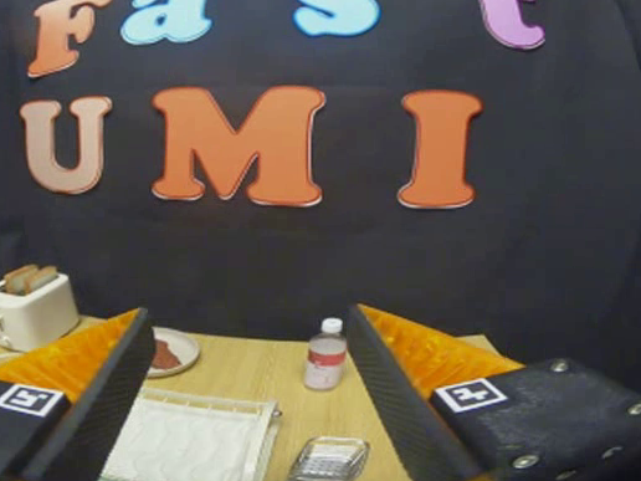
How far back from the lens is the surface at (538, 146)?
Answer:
73.7 centimeters
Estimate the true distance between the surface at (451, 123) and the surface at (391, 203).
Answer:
20.8 centimeters
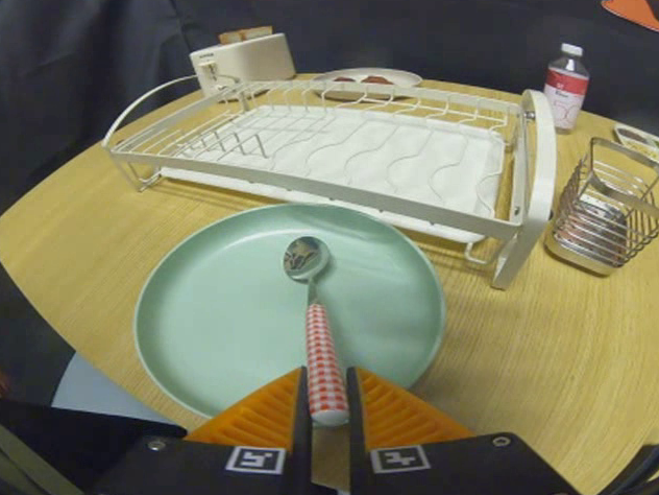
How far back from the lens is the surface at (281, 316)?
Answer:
21.4 centimeters
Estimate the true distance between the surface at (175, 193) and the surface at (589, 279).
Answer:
44.4 centimeters
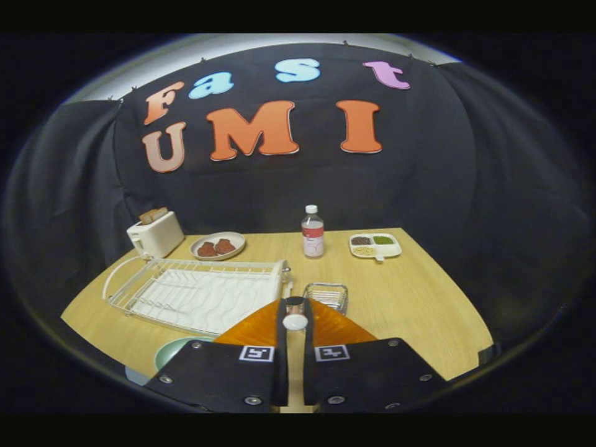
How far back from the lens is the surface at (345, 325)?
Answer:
9.8 centimeters
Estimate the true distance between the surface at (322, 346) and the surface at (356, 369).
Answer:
2.5 centimeters
